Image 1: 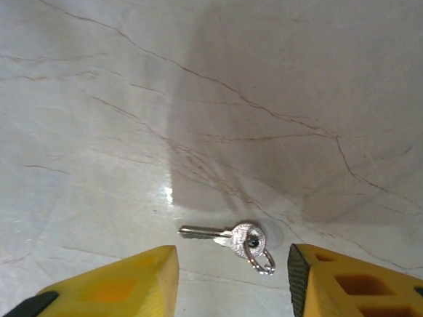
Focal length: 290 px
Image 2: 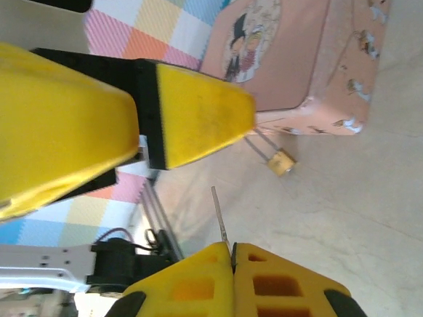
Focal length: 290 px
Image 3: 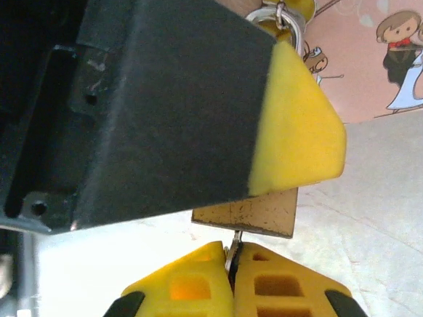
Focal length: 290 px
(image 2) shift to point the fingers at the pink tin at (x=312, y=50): right 71 mm, up 43 mm
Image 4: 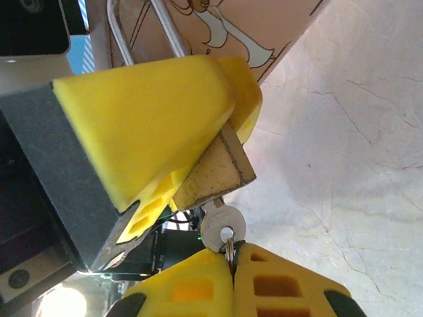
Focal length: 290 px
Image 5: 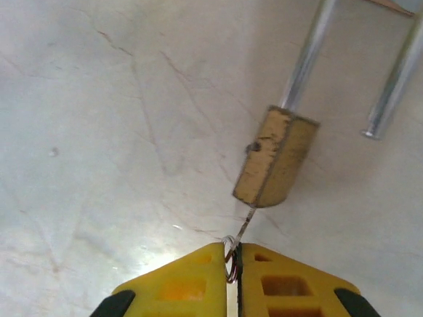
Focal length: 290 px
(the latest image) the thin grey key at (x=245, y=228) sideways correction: right 4 mm
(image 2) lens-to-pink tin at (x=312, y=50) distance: 249 mm
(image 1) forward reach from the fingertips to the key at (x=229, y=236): 19 mm
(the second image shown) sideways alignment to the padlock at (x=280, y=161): right 59 mm
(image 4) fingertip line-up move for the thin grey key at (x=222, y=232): left 3 mm, up 12 mm
